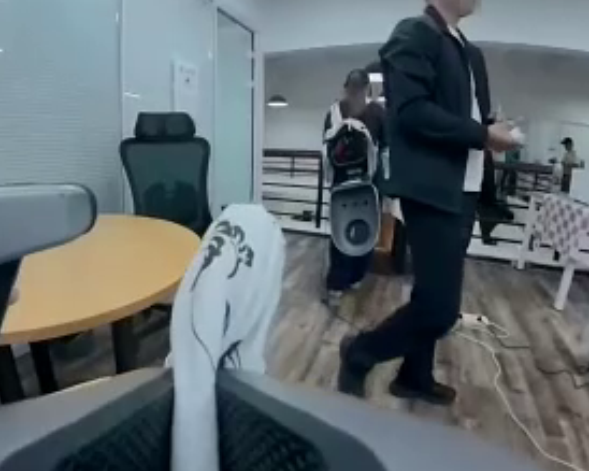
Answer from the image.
Of the spot at pixel 48,173 and the spot at pixel 192,3, nearest the camera position is the spot at pixel 48,173.
In this image, the depth of the spot at pixel 177,1 is roughly 196cm.
The camera's distance to the spot at pixel 314,209 comes out to 390cm.
From where the picture was taken, the spot at pixel 338,162 is about 211cm away.
From the lens, the spot at pixel 370,11 is about 302cm away.
The image puts the spot at pixel 431,274 at a depth of 107cm.
The estimated distance from the spot at pixel 48,173 to the spot at pixel 431,274 is 170cm.
The distance from the spot at pixel 370,11 to the spot at pixel 177,1 is 206cm.
